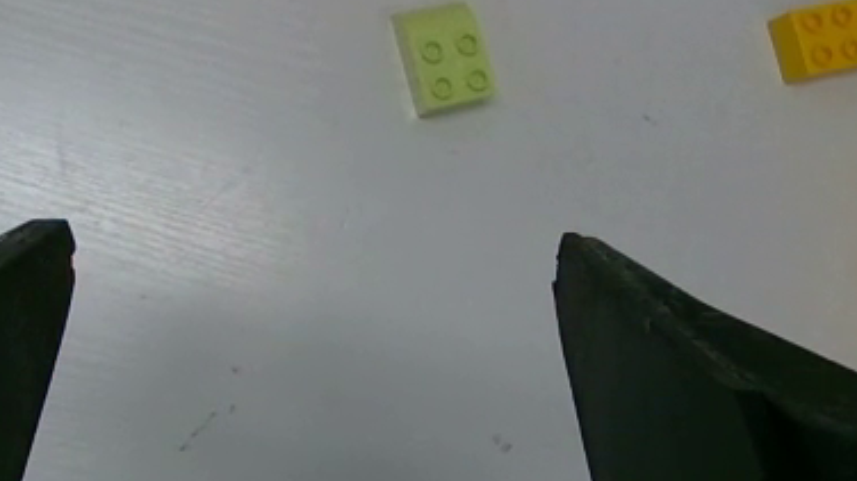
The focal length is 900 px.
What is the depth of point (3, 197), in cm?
36.6
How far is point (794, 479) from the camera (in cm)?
7.1
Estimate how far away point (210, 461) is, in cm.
36.3
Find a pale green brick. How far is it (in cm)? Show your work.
Location: (443, 58)
Edges: (432, 7), (457, 109)
Apparent size = sqrt((457 - 432)**2 + (109 - 7)**2) = 105 px
True size ~ 4.6 cm
Distance from the camera = focal length * true size / apparent size = 900 * 4.6 / 105 = 39.4 cm
